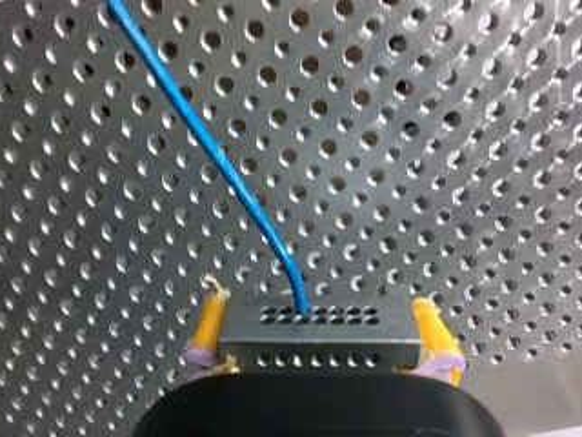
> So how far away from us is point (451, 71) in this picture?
25.2 cm
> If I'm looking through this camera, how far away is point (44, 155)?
27.3 cm
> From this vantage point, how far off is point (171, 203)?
28.2 cm
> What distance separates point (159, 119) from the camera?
26.4 cm
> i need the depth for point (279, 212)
28.6 cm
